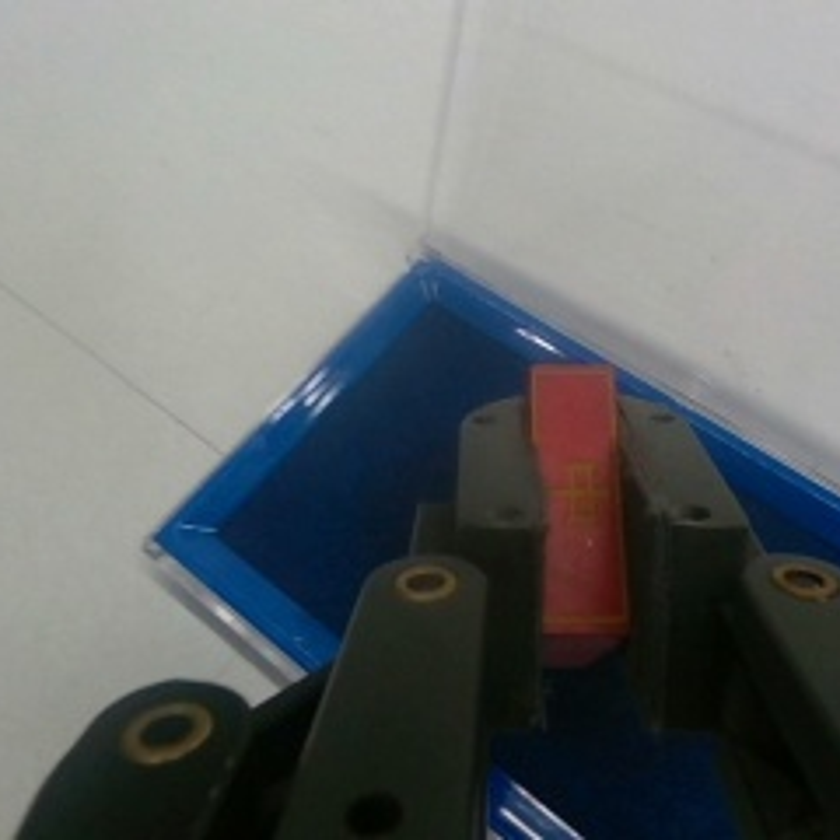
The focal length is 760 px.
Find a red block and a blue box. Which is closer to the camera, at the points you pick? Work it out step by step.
Red block: pixel (582, 509), depth ≈ 9.3 cm
Blue box: pixel (337, 467), depth ≈ 14.9 cm
Comparison: 9.3 < 14.9
Answer: red block
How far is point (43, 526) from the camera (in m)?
0.16
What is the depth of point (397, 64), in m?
0.23
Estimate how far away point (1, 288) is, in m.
0.19
